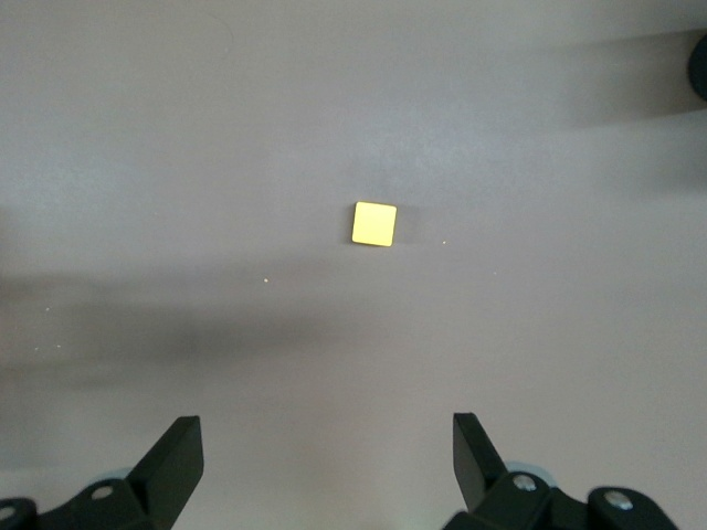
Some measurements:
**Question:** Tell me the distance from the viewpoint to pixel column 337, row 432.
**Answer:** 0.609 m.

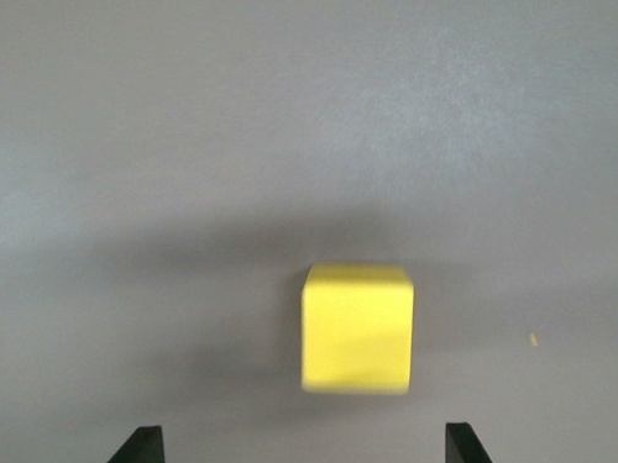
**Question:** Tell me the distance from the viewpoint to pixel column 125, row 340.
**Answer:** 0.267 m.

